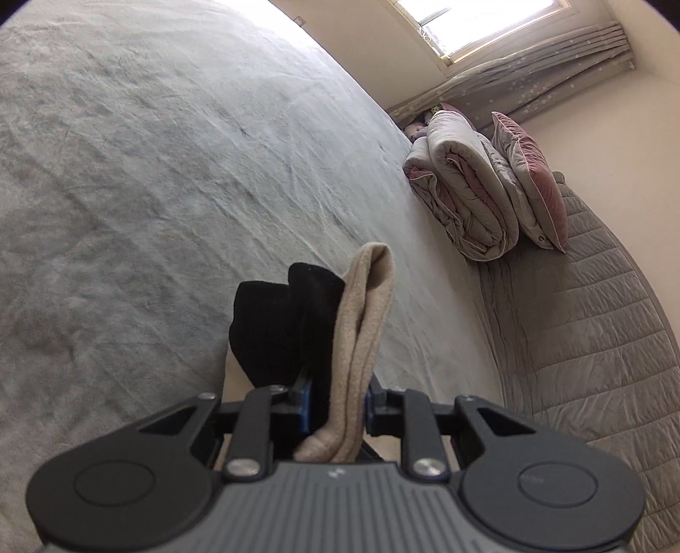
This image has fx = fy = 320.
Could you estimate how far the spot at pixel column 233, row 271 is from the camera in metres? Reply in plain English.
Looks like 0.318 m.
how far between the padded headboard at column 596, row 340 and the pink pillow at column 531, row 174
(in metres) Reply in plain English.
They're about 0.591 m apart.
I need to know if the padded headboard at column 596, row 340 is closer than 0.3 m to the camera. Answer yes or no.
No
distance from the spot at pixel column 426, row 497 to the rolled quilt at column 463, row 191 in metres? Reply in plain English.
Close to 1.109 m.
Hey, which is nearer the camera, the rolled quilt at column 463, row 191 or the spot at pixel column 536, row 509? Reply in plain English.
The spot at pixel column 536, row 509 is closer to the camera.
